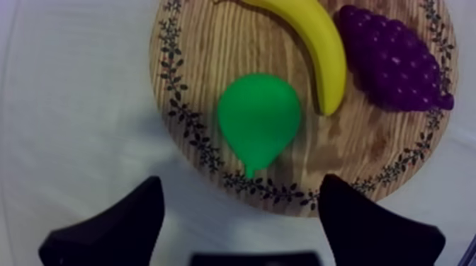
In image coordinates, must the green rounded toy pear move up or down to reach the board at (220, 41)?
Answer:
up
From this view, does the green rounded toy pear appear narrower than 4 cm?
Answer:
nope
